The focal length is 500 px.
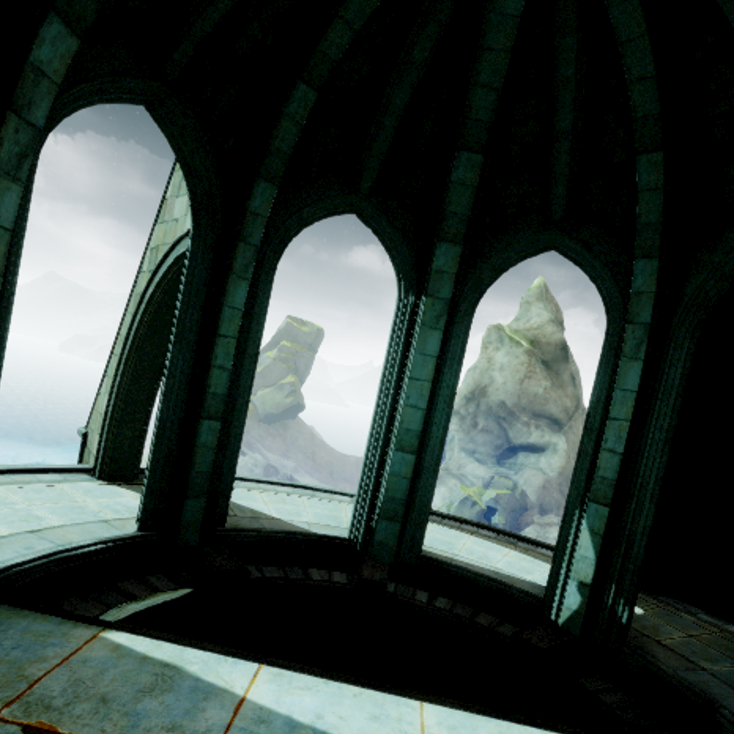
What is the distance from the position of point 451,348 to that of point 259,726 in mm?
6154

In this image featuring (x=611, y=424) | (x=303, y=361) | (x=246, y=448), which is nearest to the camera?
(x=611, y=424)

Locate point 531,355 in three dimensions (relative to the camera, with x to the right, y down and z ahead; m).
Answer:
(17.32, -0.97, 52.45)

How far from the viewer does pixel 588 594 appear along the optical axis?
22.4 feet

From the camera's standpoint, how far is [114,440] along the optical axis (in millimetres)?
9701

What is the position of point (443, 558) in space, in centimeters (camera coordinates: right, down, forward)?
(143, 359, 900)

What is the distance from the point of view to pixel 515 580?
8.55m

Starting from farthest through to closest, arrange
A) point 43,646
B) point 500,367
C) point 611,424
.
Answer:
point 500,367, point 611,424, point 43,646

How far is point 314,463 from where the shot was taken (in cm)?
7288

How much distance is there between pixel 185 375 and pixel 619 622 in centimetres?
714

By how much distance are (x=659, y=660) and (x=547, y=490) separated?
41707 mm

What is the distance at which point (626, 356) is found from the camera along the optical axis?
23.3 ft

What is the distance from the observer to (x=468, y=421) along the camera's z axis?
53268 millimetres

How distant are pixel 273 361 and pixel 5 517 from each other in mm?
72510

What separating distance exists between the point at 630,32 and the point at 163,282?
7342 mm

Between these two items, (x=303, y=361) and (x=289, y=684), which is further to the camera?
(x=303, y=361)

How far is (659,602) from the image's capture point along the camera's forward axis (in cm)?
887

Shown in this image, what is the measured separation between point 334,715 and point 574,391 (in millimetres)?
52235

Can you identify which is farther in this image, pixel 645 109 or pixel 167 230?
pixel 167 230

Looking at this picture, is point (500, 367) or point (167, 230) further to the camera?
point (500, 367)

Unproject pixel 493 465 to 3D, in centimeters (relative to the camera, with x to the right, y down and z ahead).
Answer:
(1288, 1015, 4966)

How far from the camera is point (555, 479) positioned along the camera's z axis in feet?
152

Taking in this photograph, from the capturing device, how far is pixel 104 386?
10.4 m
